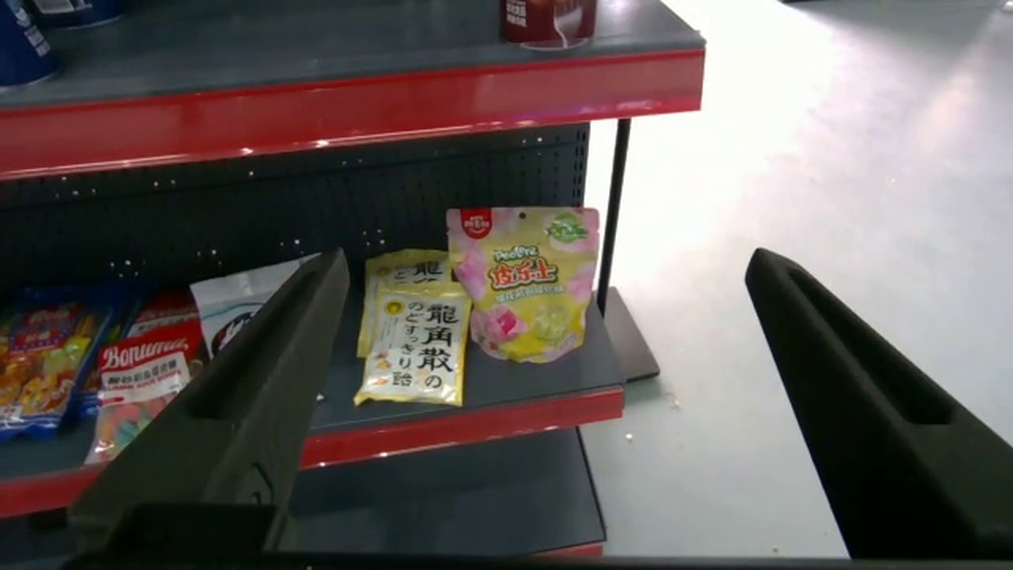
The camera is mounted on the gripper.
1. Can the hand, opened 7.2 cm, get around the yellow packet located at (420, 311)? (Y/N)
N
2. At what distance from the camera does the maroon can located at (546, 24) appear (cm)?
33.1 cm
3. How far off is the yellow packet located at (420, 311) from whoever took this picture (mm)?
728 mm
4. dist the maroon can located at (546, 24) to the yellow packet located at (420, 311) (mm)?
469 mm
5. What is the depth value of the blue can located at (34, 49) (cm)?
32.6 cm
